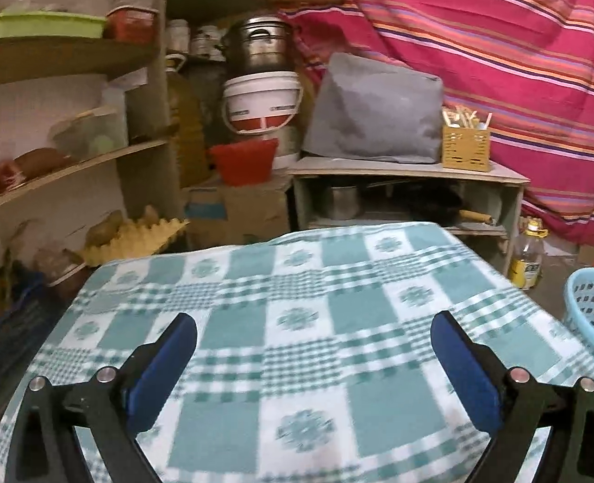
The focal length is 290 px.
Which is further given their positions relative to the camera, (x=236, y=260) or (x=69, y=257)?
(x=69, y=257)

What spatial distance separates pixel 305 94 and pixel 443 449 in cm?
119.4

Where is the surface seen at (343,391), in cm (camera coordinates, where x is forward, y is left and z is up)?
(24.2, -4.3, -14.2)

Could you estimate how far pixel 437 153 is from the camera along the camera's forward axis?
0.813 m

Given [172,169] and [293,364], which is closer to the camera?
[293,364]

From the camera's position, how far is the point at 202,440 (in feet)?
0.653

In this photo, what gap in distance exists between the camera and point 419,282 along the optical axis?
0.387 m

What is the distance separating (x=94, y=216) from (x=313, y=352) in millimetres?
860

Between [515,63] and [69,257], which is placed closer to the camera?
[69,257]

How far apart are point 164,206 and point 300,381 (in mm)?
790

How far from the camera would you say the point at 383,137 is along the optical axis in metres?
0.854

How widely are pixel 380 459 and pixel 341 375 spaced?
99mm

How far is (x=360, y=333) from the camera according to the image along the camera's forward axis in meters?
0.313

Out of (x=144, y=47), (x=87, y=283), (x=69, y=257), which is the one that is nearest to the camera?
(x=87, y=283)

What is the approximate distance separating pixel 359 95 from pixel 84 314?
0.923 m

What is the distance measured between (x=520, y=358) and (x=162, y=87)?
99.8 cm

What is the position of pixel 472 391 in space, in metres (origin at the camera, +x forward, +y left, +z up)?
(0.067, -0.053, -0.047)

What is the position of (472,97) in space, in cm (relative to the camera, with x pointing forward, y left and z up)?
(89.2, -70.3, 58.7)

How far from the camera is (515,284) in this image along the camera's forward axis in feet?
3.161

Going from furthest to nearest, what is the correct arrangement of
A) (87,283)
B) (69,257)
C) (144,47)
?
(144,47) > (69,257) > (87,283)

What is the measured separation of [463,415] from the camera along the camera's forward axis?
0.612 ft

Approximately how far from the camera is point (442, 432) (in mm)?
178

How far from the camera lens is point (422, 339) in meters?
0.287
